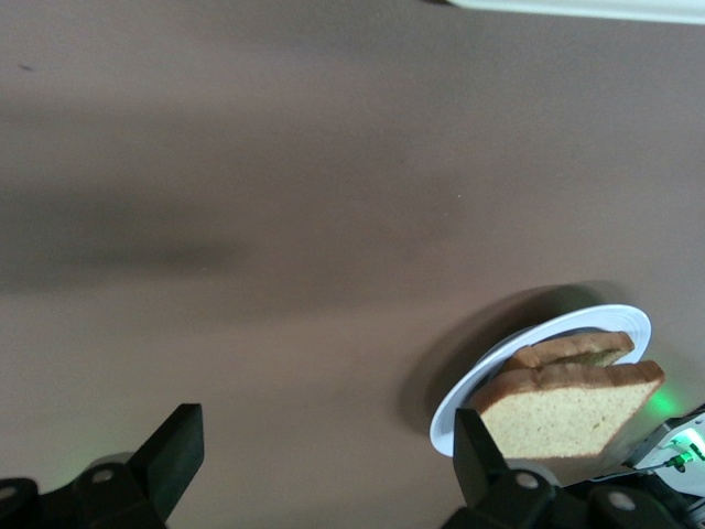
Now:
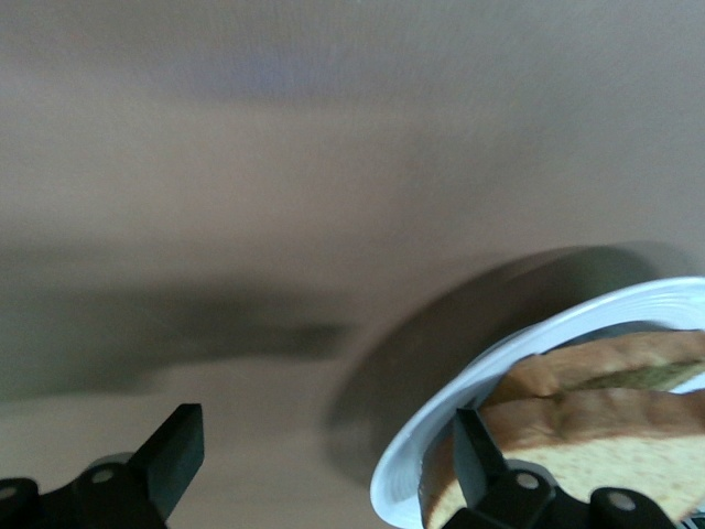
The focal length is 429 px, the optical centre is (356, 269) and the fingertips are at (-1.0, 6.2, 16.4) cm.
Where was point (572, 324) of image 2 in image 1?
[548, 329]
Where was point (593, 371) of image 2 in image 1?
[558, 355]
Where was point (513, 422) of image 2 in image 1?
[516, 380]
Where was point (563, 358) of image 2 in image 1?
[543, 348]
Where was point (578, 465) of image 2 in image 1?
[549, 403]
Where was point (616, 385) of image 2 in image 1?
[571, 362]
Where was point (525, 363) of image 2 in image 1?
[523, 350]
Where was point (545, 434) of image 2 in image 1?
[532, 385]
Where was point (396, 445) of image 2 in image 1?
[444, 403]
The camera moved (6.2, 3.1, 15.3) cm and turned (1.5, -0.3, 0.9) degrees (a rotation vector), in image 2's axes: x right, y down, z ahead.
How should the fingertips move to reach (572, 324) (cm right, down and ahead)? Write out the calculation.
Same point in image 1: (548, 329)
Lens distortion: small
Without the rotation = (548, 329) rotated by (-1.5, 0.3, -0.9) degrees = (552, 338)
Shift in x = 552 − 572 = -20 px
Pixels from centre = 552 − 356 = 196 px
Depth = (focal length × move right − pixels from centre × move ahead) / shift = (429 × 6.2 − 196 × 15.3) / (-20) = (2659.8 − 2998.8) / (-20) = -339 / (-20) = 16.9 cm
Right of the camera = (x − centre x) × depth / focal length = (572 − 356) × 16.9 / 429 = 8.5 cm
Down from the camera = (y − centre y) × depth / focal length = (324 − 269) × 16.9 / 429 = 2.2 cm
From the fingertips = (right, down, depth) − fingertips = (8.5, 2.2, 16.9) − (-1.0, 6.2, 16.4) = (9.5, -4.0, 0.5) cm
Is that point where the fingertips would close? no
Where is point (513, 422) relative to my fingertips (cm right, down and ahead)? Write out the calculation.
Same point in image 1: (516, 380)
Lens distortion: small
Without the rotation = (516, 380) rotated by (-1.5, 0.3, -0.9) degrees = (522, 390)
Shift in y = 390 − 422 = -32 px
Pixels from centre = 390 − 269 = 121 px
Depth = (focal length × move down − pixels from centre × move ahead) / shift = (429 × 3.1 − 121 × 15.3) / (-32) = (1329.9 − 1851.3) / (-32) = -521.4 / (-32) = 16.3 cm
Right of the camera = (x − centre x) × depth / focal length = (513 − 356) × 16.3 / 429 = 6.0 cm
Down from the camera = (y − centre y) × depth / focal length = (422 − 269) × 16.3 / 429 = 5.8 cm
From the fingertips = (right, down, depth) − fingertips = (6.0, 5.8, 16.3) − (-1.0, 6.2, 16.4) = (7.0, -0.4, -0.1) cm
Is that point where the fingertips would close? no
